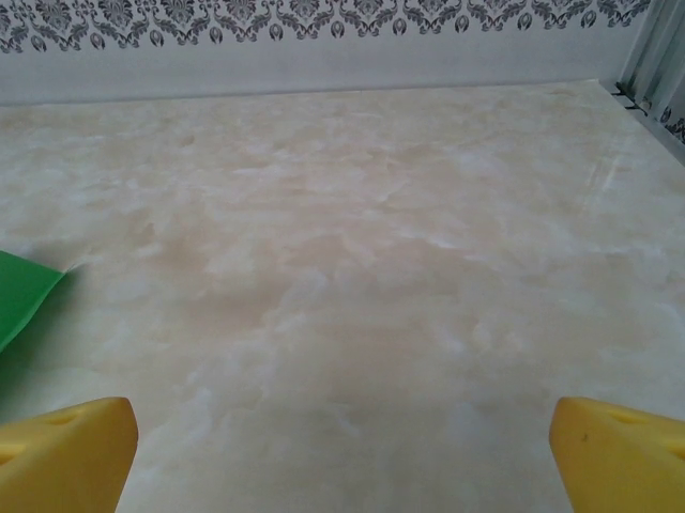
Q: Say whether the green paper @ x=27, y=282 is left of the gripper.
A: Yes
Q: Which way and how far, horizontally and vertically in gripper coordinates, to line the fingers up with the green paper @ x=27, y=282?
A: 170 mm left, 36 mm down
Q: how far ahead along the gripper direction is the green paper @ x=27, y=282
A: 129 mm
